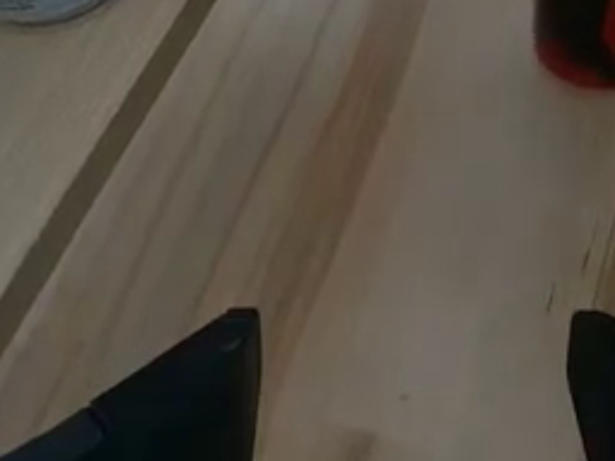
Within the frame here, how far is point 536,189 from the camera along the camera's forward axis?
0.334 meters

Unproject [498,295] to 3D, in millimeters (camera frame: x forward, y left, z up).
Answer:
(313, -77, -26)

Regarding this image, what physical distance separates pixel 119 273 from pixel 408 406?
0.144m

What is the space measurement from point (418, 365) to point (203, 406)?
0.777 ft

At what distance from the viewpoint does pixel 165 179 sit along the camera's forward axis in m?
0.377

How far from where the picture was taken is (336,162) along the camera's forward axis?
362 mm

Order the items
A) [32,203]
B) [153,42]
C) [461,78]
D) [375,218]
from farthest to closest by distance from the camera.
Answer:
[461,78] > [375,218] > [153,42] > [32,203]

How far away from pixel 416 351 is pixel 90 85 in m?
0.165

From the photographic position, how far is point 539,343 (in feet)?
0.983

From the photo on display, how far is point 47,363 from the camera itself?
0.340 m

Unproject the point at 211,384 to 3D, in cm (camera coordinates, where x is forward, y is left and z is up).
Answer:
(8.1, 1.0, -1.6)

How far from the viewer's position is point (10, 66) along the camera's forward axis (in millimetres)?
219

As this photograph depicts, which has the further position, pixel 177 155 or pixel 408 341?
pixel 177 155

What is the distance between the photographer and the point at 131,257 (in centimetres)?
35.9

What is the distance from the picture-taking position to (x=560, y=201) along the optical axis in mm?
329

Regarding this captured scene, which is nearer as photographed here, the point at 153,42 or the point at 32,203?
the point at 32,203

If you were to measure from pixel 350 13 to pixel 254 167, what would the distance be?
0.105 m

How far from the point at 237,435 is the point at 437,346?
0.225 m

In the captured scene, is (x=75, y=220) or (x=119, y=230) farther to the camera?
(x=119, y=230)

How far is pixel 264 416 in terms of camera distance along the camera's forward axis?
30.8cm

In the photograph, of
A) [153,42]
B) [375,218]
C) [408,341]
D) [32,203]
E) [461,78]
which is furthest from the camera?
[461,78]

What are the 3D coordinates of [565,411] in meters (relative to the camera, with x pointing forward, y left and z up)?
(0.285, -0.096, -0.067)

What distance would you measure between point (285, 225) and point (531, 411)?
0.433 feet
